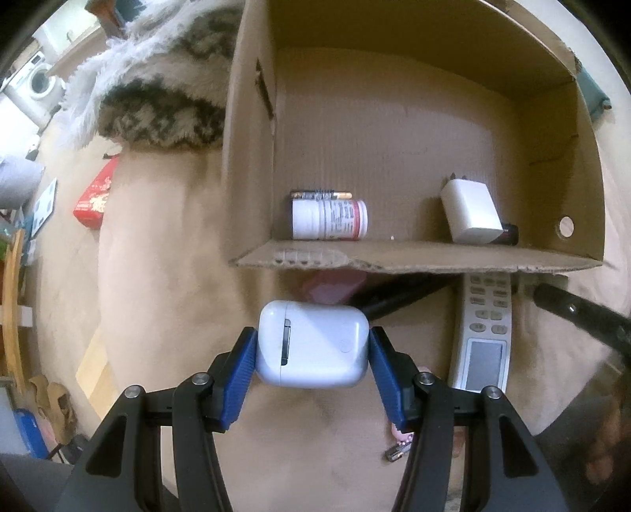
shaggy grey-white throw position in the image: 157,91
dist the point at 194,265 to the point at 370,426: 165 mm
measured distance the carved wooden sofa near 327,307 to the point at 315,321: carved wooden sofa not found
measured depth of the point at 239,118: 72 mm
